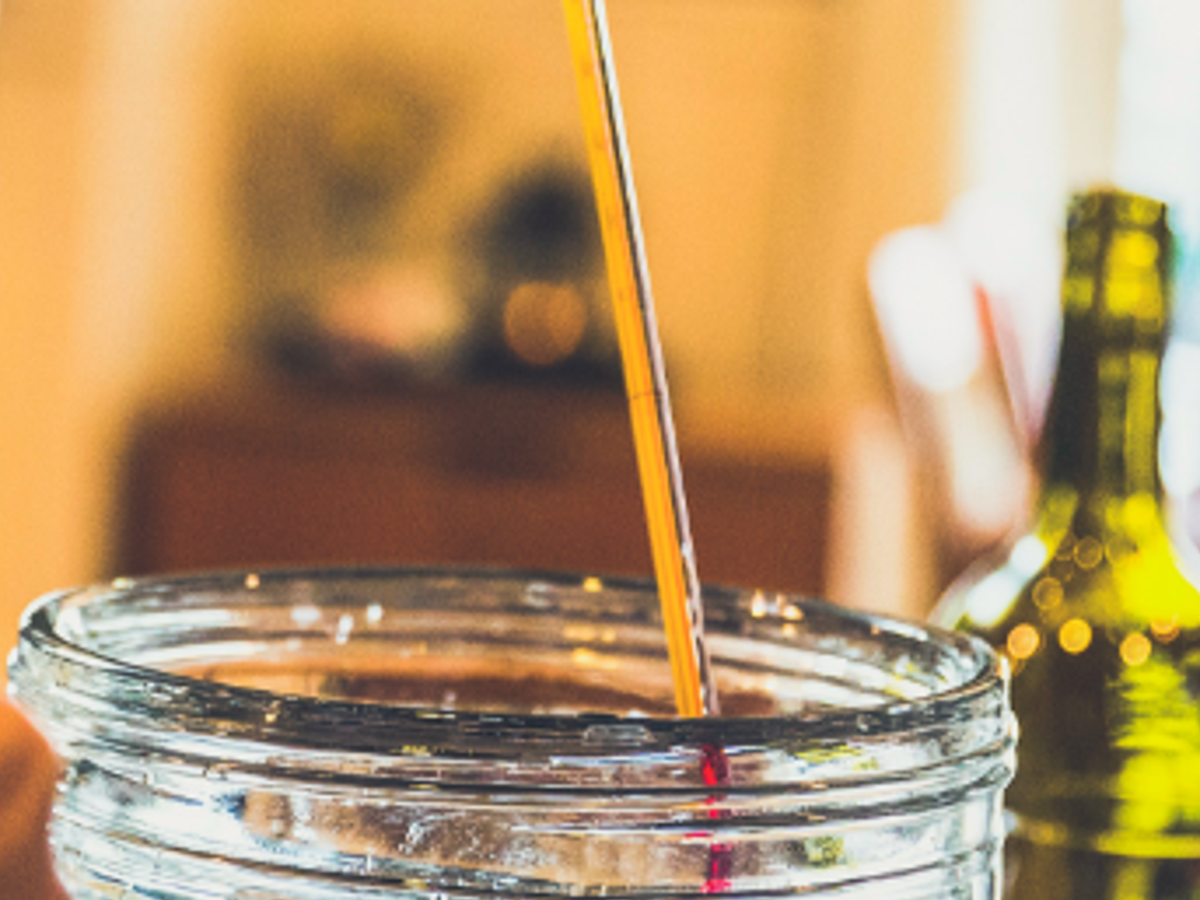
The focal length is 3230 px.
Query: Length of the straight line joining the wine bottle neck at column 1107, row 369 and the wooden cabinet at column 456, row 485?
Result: 284 cm.
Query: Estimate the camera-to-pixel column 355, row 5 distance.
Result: 427 cm.
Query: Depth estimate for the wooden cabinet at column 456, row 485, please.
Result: 365 cm.
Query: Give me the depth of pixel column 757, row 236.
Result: 438 cm.
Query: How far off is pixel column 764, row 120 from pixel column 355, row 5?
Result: 57 cm.
